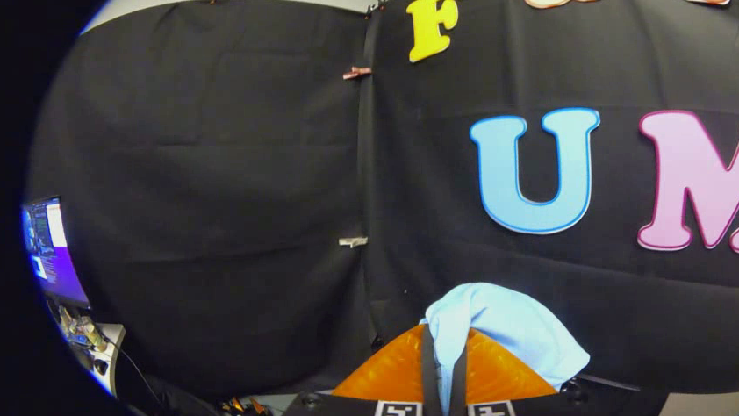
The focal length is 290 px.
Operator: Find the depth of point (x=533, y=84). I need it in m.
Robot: 0.528 m
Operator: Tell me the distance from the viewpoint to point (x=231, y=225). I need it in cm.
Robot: 87.3 cm
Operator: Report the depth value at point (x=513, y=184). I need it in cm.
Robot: 61.4 cm
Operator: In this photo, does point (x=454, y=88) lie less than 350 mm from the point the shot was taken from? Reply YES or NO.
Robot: NO
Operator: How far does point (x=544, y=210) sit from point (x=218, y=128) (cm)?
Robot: 99.2 cm
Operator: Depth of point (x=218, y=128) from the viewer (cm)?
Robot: 82.8 cm
